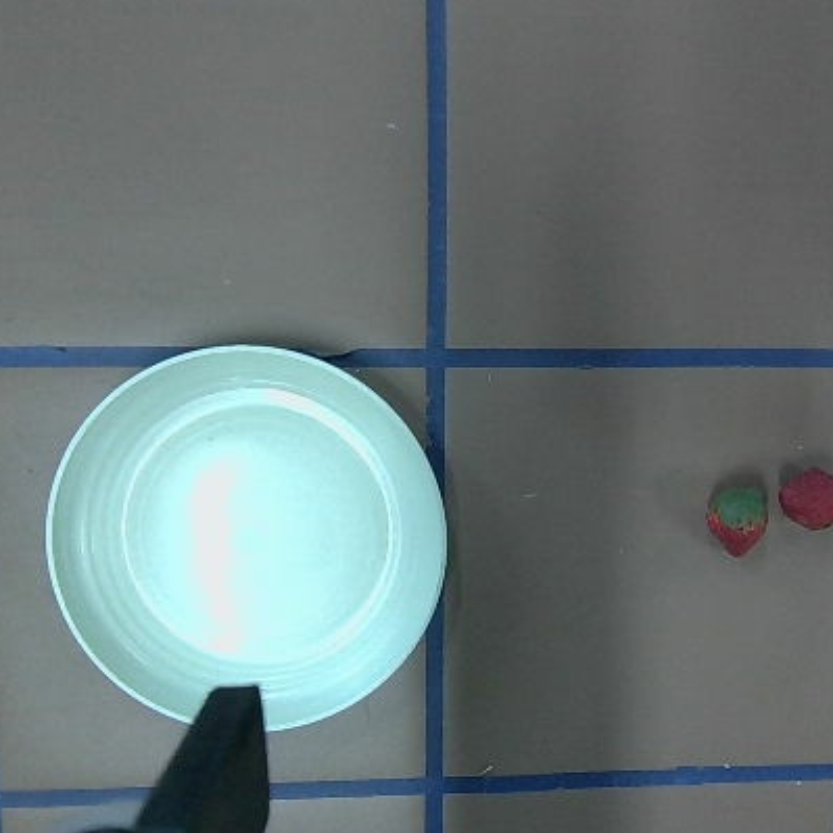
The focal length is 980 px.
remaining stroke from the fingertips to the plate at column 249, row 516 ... 337mm
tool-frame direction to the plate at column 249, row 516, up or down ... down
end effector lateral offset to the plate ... left 141mm
